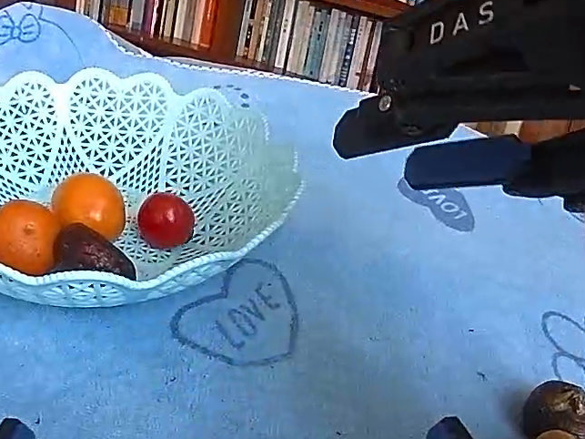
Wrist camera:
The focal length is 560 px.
the depth at the white lattice basket? (in cm) Reply in plain English. It's 32.5 centimeters away.
Planning a pinch grasp on the round red tomato: how wide is it? (in cm) Reply in plain English. The round red tomato: about 3.0 centimeters.
Which is nearer in depth, the dark fruit at column 562, row 405 or the round red tomato? Reply in plain English. It looks like the dark fruit is nearer.
